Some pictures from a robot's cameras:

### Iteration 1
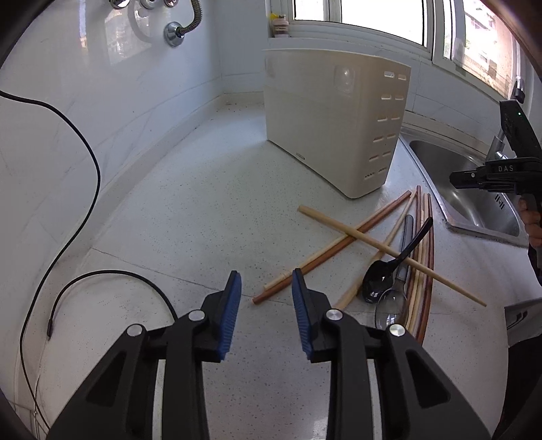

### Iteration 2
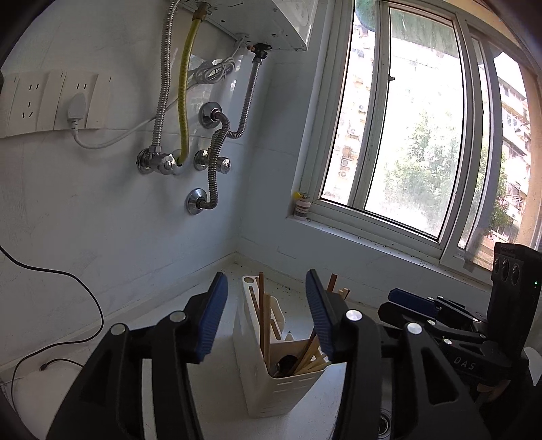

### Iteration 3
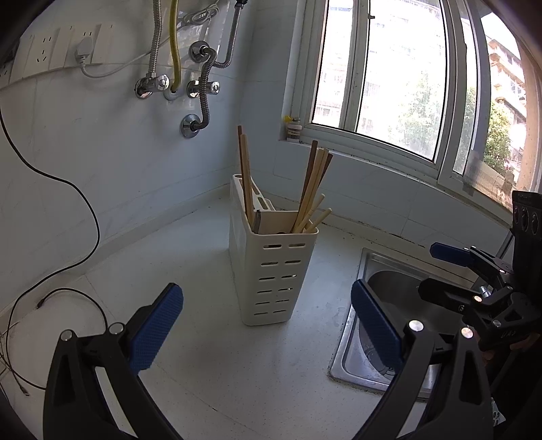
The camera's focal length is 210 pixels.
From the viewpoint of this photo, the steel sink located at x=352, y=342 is 28.7 cm away.
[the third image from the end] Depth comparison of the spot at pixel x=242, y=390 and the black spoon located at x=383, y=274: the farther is the black spoon located at x=383, y=274.
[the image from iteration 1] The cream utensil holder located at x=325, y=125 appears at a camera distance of 21.1 cm.
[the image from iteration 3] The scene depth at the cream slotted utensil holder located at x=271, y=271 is 23.7 cm.
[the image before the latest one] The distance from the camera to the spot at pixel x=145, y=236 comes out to 37.6 cm.
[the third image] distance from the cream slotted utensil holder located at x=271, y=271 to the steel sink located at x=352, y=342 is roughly 20.1 cm
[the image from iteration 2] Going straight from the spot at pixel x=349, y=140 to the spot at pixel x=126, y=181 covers 60.7 cm.
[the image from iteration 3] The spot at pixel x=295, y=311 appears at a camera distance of 33.1 cm.
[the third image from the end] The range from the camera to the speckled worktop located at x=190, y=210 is 24.2 cm.
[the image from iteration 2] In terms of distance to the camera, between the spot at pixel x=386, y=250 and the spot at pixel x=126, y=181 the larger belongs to the spot at pixel x=386, y=250.
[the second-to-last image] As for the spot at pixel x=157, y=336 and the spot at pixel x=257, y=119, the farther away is the spot at pixel x=257, y=119.
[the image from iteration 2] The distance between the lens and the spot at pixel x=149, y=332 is 7.1 cm.
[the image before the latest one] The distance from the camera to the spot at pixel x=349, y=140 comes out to 58.1 cm.
